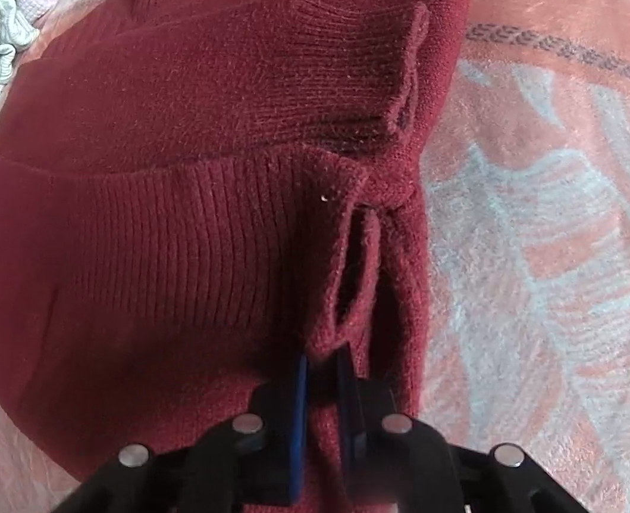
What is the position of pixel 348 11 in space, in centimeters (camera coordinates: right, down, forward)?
(1.5, -11.6, 14.5)

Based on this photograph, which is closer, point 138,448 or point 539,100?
point 138,448

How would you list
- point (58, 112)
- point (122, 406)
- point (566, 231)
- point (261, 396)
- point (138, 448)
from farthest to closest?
point (58, 112)
point (122, 406)
point (566, 231)
point (261, 396)
point (138, 448)

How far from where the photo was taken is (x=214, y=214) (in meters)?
0.137

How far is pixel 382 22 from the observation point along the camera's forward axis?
0.433 ft

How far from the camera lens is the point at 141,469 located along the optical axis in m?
0.062

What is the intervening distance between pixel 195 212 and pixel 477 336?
12.1cm

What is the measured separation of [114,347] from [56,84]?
244mm

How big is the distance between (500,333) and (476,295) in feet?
0.059

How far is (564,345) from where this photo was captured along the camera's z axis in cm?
11.7

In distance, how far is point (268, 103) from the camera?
14.6cm

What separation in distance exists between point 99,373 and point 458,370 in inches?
6.61

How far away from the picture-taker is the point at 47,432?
0.523ft

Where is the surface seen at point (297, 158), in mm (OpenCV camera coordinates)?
(-6, -35, 128)

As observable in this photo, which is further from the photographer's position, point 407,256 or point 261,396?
point 407,256

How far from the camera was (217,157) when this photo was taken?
0.145 m

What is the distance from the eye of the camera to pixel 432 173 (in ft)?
0.480

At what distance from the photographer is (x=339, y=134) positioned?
13.0 centimetres

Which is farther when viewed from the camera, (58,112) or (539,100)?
(58,112)

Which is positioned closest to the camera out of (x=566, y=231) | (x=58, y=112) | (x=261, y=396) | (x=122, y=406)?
(x=261, y=396)

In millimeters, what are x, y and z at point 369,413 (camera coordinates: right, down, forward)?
(13, 38, 83)

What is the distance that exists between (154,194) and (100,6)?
308 millimetres
